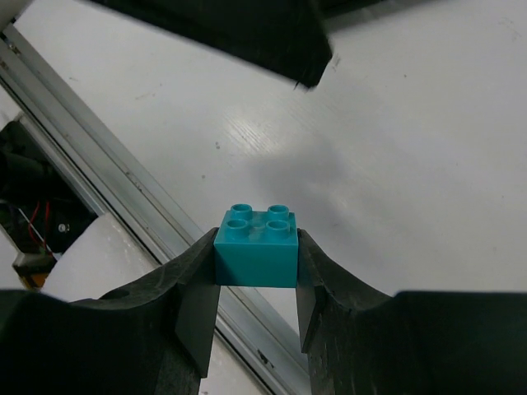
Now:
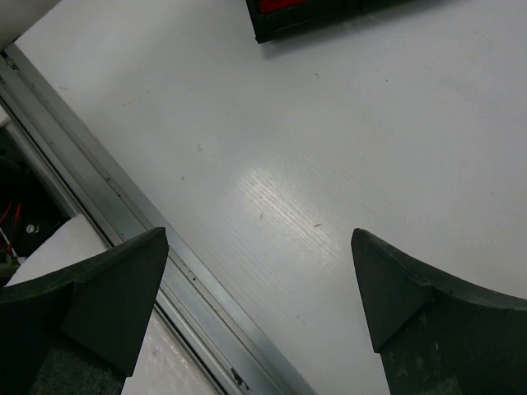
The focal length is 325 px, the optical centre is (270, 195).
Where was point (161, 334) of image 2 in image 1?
hidden
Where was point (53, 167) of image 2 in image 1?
[72, 161]
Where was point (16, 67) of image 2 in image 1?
[18, 52]
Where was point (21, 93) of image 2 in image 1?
[28, 80]
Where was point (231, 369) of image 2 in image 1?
[257, 350]
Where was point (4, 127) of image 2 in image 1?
[18, 121]
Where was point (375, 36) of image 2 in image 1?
[393, 25]
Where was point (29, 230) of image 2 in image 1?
[61, 229]
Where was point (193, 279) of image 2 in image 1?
hidden
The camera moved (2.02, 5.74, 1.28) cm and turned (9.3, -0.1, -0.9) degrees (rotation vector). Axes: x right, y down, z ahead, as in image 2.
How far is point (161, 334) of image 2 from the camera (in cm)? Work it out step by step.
Same point in image 1: hidden, so can't triangulate
Depth by eye: about 31.0 cm
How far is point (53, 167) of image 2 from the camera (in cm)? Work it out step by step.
Same point in image 1: (72, 161)
Lens distortion: small
With the camera's turn undone = (72, 161) rotated by (-9.3, 0.1, 0.9) degrees = (74, 211)
Parallax in y = 211 - 167 = 44 px
Pixels from centre = 211 - 195 = 16 px
Depth = (focal length * move down - pixels from centre * move ahead) / parallax = (325 * 5.74 - 16 * 1.28) / 44 = (1865.5 - 20.48) / 44 = 1845.02 / 44 = 41.9 cm
